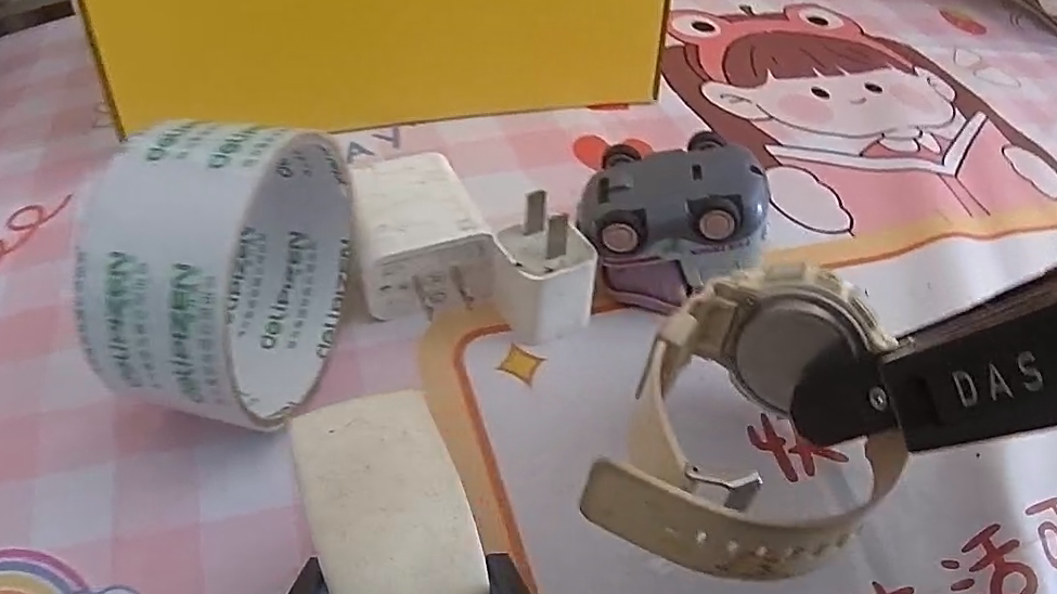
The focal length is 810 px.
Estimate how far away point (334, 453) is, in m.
0.151
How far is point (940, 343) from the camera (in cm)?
11.4
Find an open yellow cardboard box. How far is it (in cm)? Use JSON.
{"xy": [372, 11], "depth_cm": 29.5}
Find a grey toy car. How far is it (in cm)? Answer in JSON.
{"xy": [681, 211], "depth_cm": 22.7}
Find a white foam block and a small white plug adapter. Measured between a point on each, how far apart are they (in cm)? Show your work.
White foam block: at (394, 531), depth ≈ 13.8 cm
Small white plug adapter: at (551, 279), depth ≈ 23.2 cm
Offset across the image ≈ 7.0 cm
Depth offset = 23.2 - 13.8 = 9.4 cm
Distance = √(offset across the image² + depth offset²) = √(7.0² + 9.4²) = 11.7 cm
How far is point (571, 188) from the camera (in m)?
0.305
